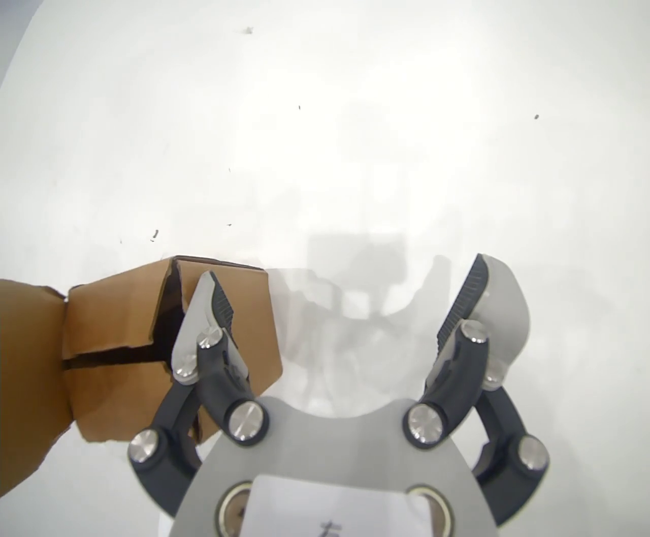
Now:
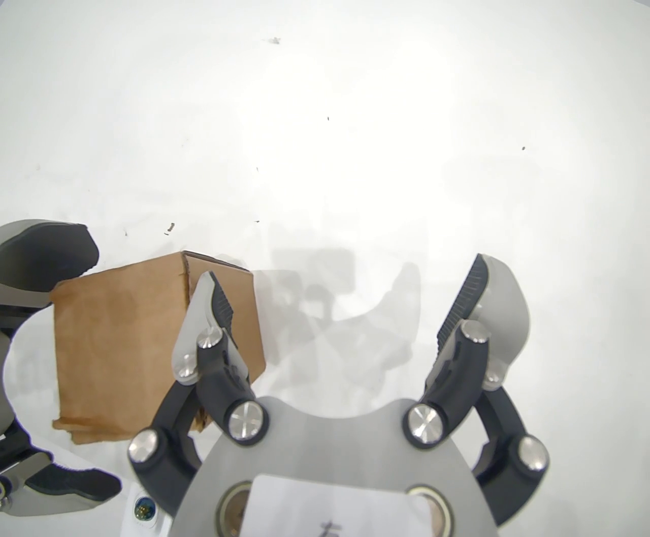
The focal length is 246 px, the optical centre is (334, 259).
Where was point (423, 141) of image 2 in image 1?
[406, 119]
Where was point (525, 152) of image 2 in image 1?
[539, 120]
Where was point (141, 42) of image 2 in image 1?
[130, 52]
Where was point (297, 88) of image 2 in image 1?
[267, 76]
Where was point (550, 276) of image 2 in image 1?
[570, 280]
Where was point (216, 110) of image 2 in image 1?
[191, 111]
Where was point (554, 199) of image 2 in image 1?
[579, 179]
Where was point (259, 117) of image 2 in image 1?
[230, 114]
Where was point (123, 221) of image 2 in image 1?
[115, 230]
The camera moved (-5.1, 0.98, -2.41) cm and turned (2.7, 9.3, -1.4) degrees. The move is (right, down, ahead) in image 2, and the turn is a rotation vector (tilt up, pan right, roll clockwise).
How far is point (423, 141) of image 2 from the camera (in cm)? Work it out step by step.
In image 1: (406, 119)
Lens distortion: small
Corrected for the turn = (406, 119) rotated by (-2.7, -9.3, 1.4) degrees = (366, 140)
Disparity in x = 366 - 423 = -57 px
Pixels from centre = 366 - 334 = 32 px
Depth = (focal length * move right - pixels from centre * move ahead) / disparity = (246 * (-5.1) - 32 * (-2.41)) / (-57) = (-1254.6 - (-77.12)) / (-57) = -1177.48 / (-57) = 20.7 cm
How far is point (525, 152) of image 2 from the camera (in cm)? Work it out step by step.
In image 1: (539, 120)
Lens distortion: too large to triangulate
Depth by eye ~ 20.2 cm
